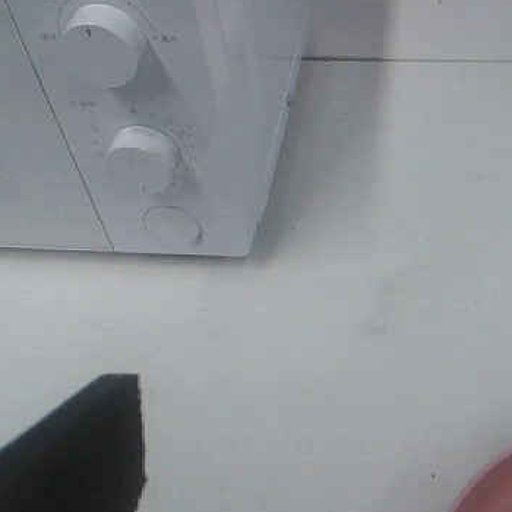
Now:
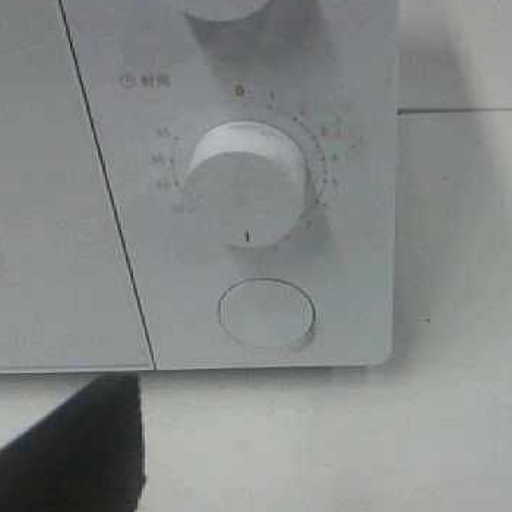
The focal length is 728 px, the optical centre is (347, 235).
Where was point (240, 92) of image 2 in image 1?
[134, 111]
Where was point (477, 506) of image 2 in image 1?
[283, 340]
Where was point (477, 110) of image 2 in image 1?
[384, 60]
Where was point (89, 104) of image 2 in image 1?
[54, 113]
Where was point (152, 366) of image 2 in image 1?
[112, 249]
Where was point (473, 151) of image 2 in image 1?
[369, 97]
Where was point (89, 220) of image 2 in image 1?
[63, 170]
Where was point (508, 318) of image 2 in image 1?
[345, 229]
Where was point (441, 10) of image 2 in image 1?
out of view
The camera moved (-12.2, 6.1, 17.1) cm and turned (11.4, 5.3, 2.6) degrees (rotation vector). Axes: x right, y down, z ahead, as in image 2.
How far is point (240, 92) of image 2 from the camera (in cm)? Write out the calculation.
Match in image 1: (134, 111)
Lens distortion: small
Corrected for the turn = (134, 111) rotated by (-11.4, -5.3, -2.6) degrees = (59, 267)
Shift in x = 59 - 240 = -181 px
Pixels from centre = 59 - 347 = -288 px
Depth = (focal length * move right - pixels from centre * move ahead) / shift = (728 * (-12.2) - (-288) * 17.1) / (-181) = (-8881.6 - (-4924.8)) / (-181) = -3956.8 / (-181) = 21.9 cm
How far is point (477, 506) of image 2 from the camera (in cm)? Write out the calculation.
Match in image 1: (283, 340)
Lens distortion: small
Corrected for the turn = (283, 340) rotated by (-11.4, -5.3, -2.6) degrees = (218, 501)
Shift in x = 218 - 477 = -259 px
Pixels from centre = 218 - 347 = -129 px
Depth = (focal length * move right - pixels from centre * move ahead) / shift = (728 * (-12.2) - (-129) * 17.1) / (-259) = (-8881.6 - (-2205.9)) / (-259) = -6675.7 / (-259) = 25.8 cm
